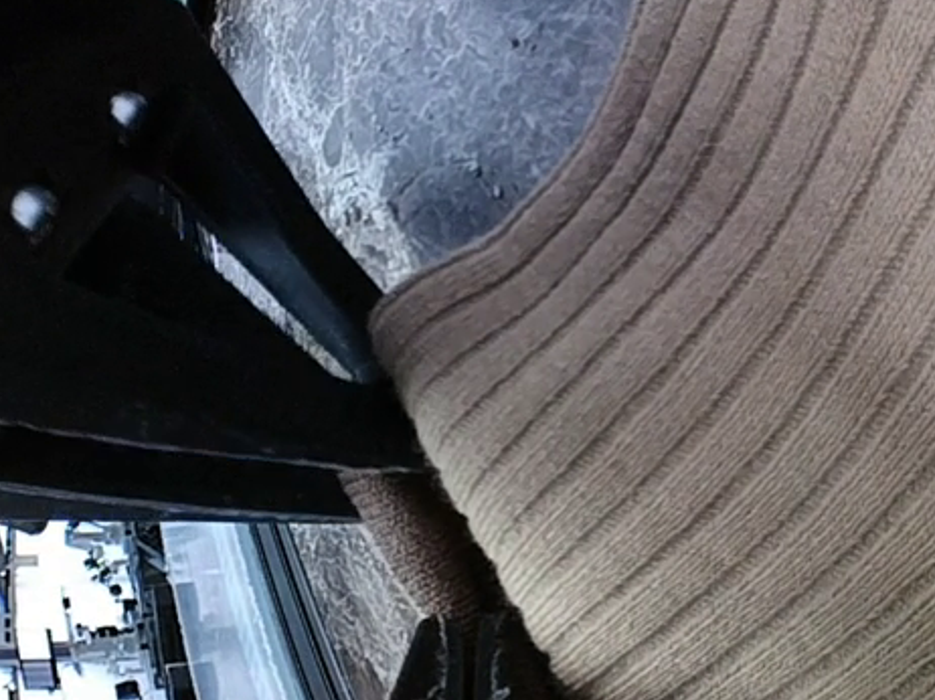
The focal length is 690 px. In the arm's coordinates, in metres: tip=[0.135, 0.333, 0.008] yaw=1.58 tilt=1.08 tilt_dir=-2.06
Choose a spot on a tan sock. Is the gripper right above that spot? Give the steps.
Tan sock: at (772, 401)
Going straight down, the gripper lands at: (496, 640)
Offset right in the picture ≈ 0.044 m
Offset up in the picture ≈ 0.043 m
Picture right, in the arm's axes = (cos(yaw), sin(yaw)) = (cos(1.58), sin(1.58)) = (-0.009, 1.000)
Picture up, in the arm's axes = (-sin(yaw), cos(yaw)) = (-1.000, -0.009)
Move = offset right · picture right + offset up · picture up = 0.044 · (-0.009, 1.000) + 0.043 · (-1.000, -0.009) = (-0.043, 0.044) m
Target = tip + move = (0.135, 0.333) + (-0.043, 0.044) = (0.092, 0.377) m
Distance to move = √((-0.043)² + 0.044²) = 0.062 m
Lined up (within 0.02 m)? 0.062 ≥ 0.02, so no
